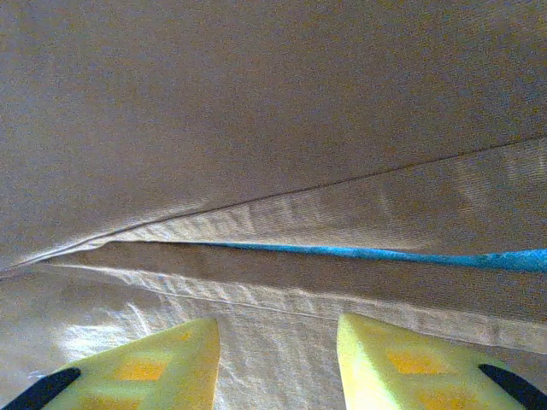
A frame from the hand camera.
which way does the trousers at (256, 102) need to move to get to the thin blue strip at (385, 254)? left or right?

Right

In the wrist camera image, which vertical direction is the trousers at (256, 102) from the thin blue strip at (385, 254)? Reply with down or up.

Up

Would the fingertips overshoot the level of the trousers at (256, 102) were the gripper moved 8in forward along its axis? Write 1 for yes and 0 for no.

1

